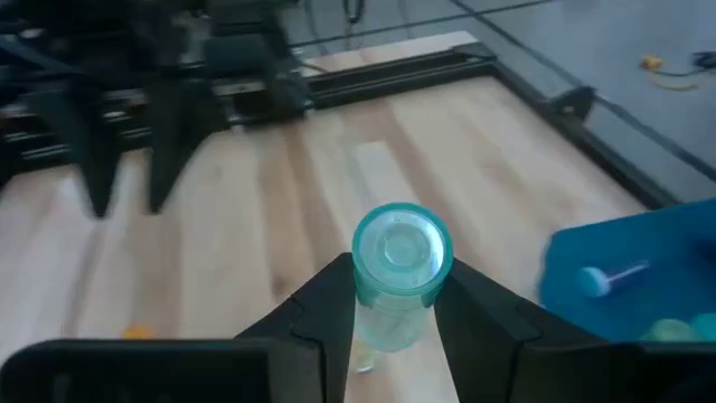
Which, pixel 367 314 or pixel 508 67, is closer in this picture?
pixel 367 314

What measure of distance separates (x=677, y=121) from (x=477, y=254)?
213.2 cm

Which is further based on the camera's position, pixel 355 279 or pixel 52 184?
pixel 52 184

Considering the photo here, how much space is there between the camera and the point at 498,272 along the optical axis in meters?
0.345

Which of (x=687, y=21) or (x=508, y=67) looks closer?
(x=508, y=67)

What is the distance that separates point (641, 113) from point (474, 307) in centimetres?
235.9

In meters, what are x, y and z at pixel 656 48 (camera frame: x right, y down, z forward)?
(1.922, -0.999, 2.328)

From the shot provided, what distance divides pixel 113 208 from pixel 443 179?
0.397 meters

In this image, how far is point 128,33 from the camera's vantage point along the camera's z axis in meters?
0.214

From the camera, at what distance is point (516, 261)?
352 millimetres

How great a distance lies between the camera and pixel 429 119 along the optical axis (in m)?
0.520

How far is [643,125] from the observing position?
5.919 feet

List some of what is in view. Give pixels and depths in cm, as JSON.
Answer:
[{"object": "teal pill bottle", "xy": [402, 252], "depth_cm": 8.4}]

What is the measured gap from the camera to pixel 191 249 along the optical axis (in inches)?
15.13

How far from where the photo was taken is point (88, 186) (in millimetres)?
209

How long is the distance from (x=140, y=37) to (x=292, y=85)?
0.344 metres

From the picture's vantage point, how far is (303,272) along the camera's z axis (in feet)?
1.171

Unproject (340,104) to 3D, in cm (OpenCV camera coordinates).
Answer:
(-2.8, -15.1, 55.8)
